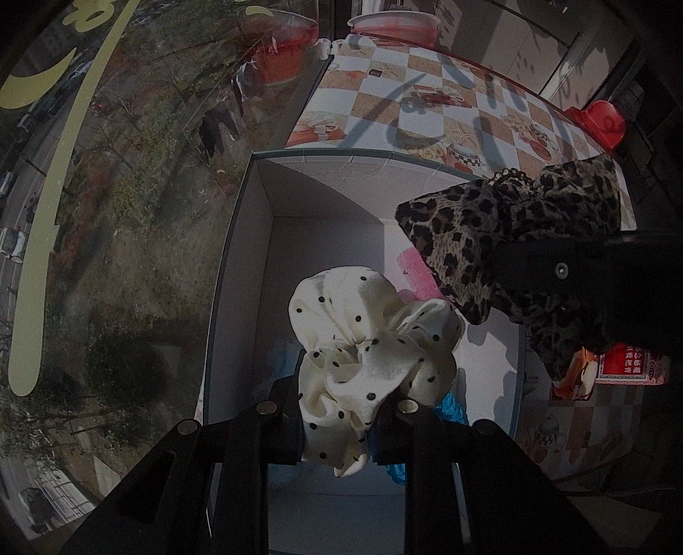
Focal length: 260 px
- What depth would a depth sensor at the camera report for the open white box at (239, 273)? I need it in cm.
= 17.6
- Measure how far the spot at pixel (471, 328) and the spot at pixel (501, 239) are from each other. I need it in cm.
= 16.1
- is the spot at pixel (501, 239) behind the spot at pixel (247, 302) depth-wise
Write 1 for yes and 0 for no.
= 0
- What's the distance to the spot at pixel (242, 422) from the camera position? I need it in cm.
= 7.0
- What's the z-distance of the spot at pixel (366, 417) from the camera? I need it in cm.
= 7.8
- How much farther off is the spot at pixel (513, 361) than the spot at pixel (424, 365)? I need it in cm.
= 6.7
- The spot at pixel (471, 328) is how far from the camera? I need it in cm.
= 22.1
